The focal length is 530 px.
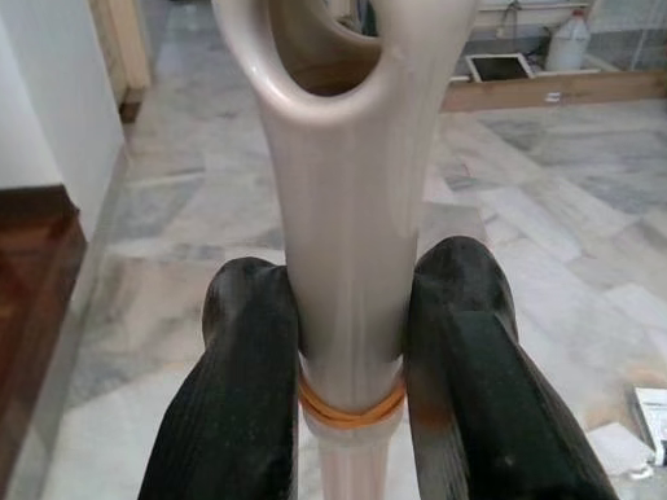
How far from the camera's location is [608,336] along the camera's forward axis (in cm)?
109.0

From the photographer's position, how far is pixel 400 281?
3.39 inches

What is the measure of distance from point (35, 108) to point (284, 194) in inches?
45.97

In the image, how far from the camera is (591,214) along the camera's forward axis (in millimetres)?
1455

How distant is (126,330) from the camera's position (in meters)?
1.104

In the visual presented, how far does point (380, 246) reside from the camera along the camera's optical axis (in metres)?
0.080

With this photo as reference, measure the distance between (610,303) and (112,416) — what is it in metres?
1.047

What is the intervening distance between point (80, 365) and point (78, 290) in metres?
0.173

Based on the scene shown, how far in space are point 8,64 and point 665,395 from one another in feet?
4.406

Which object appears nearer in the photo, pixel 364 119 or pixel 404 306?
pixel 364 119

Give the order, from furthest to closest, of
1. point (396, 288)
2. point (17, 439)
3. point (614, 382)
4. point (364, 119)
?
1. point (614, 382)
2. point (17, 439)
3. point (396, 288)
4. point (364, 119)

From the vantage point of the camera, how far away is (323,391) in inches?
3.79

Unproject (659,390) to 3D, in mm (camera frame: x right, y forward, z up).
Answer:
(573, 944, -247)

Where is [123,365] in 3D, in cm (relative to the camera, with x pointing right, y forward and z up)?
(-41.6, 102.9, -23.0)

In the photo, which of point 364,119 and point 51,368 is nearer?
point 364,119

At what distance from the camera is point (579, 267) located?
1.270 m

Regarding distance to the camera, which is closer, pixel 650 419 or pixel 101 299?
pixel 650 419

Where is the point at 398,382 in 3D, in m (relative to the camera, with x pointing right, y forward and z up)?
(0.013, 0.108, -0.027)

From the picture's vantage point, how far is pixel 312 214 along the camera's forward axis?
7.7 centimetres

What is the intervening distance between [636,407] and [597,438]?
0.109 m

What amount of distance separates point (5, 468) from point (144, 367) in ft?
1.002

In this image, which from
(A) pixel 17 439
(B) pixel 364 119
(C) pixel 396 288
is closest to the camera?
(B) pixel 364 119

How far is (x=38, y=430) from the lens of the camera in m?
0.853
